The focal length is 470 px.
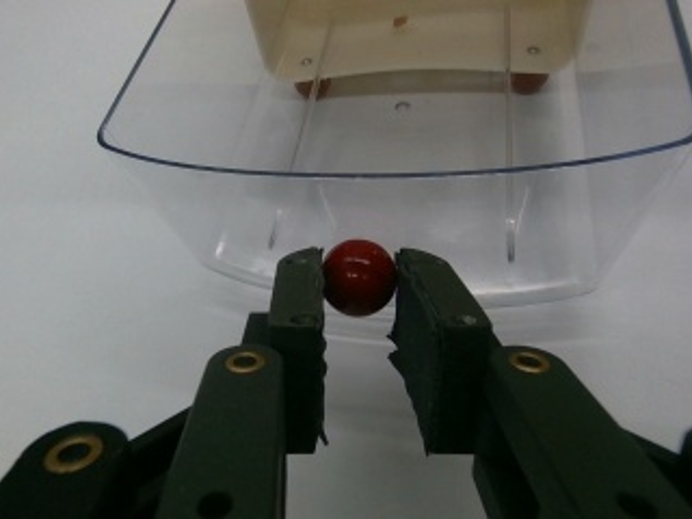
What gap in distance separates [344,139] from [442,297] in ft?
0.439

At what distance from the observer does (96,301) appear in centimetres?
16.7

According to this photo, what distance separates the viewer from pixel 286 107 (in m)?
0.223

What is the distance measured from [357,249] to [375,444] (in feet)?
0.188

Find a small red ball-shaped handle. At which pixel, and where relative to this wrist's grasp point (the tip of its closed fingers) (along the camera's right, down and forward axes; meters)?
(360, 277), offset (0.000, -0.005, -0.018)

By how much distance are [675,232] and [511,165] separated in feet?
0.184

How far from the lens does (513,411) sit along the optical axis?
64 millimetres

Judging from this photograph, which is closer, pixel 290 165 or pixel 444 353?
pixel 444 353

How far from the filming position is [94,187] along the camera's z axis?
20.8 centimetres

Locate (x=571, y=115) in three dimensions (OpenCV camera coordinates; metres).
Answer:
(0.089, -0.057, 0.190)

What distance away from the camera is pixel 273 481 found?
0.049 meters

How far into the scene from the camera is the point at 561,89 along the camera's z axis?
200 mm

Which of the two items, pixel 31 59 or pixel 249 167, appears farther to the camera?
pixel 31 59

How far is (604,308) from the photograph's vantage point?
0.139 m

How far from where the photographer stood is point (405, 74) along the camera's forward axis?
19.8 centimetres

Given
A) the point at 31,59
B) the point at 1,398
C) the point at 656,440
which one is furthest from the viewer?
the point at 31,59

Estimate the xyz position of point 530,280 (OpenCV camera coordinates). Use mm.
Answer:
(54, 6, 142)

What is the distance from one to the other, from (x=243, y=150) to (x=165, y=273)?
0.069 metres
